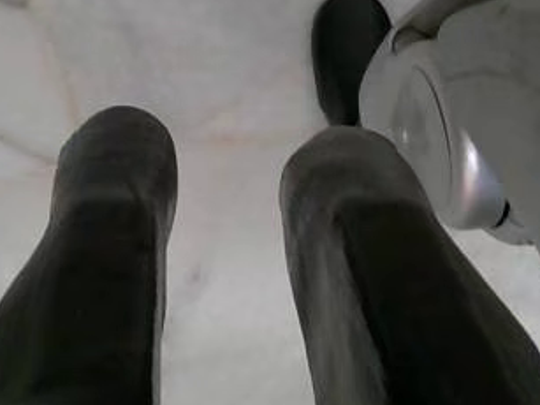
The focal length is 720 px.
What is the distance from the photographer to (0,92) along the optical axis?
0.620m

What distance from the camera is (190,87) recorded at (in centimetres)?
62.0

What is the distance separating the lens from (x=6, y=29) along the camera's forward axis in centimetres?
60.7

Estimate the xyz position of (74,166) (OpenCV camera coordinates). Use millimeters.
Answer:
(-24, -4, 86)

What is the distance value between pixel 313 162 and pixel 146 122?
0.076ft

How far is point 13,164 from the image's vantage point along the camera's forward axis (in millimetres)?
635

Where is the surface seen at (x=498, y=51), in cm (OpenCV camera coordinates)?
(6.5, -4.3, 21.2)

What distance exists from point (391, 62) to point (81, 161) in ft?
0.840

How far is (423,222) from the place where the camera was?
0.249ft

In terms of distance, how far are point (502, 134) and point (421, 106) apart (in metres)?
0.064

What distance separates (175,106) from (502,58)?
442mm

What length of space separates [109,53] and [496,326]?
1.920 feet

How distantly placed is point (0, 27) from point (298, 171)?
58.4 centimetres

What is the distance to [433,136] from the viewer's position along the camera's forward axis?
0.845 feet

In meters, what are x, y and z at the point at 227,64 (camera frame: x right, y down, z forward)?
(-0.036, -0.119, 0.616)

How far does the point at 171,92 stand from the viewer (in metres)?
0.620

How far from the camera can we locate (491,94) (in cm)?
21.4

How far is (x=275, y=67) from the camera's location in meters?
0.617
